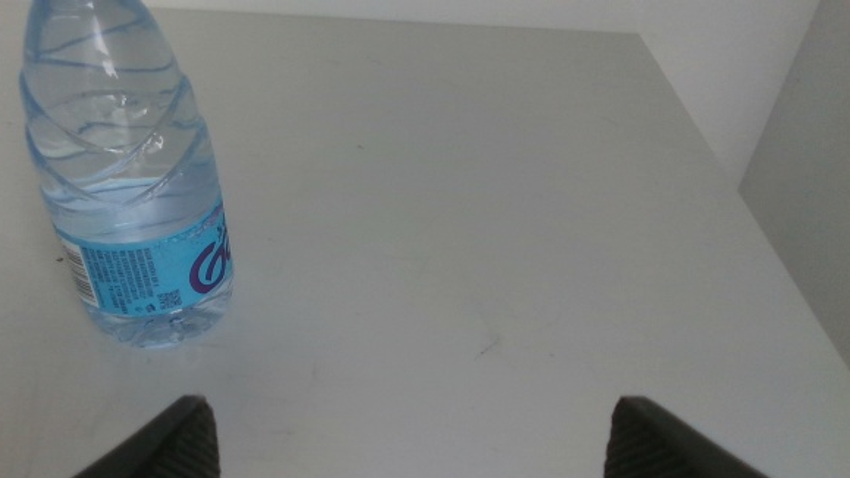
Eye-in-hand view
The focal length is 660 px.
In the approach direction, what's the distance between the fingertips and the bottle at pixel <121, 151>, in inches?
4.8 inches
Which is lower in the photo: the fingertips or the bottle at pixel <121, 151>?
the fingertips
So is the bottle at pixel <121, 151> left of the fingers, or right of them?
left
